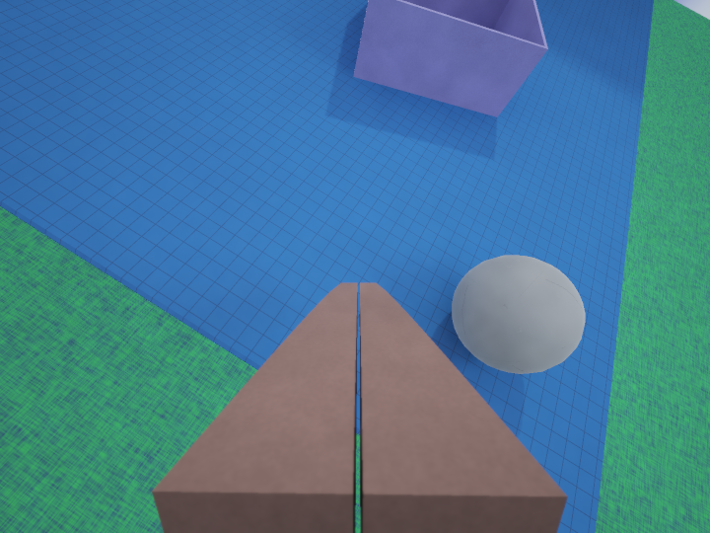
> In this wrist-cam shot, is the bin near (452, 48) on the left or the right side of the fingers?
Right.
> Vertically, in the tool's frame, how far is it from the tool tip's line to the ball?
0.1 inches down.
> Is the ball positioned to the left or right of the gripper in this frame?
Right.
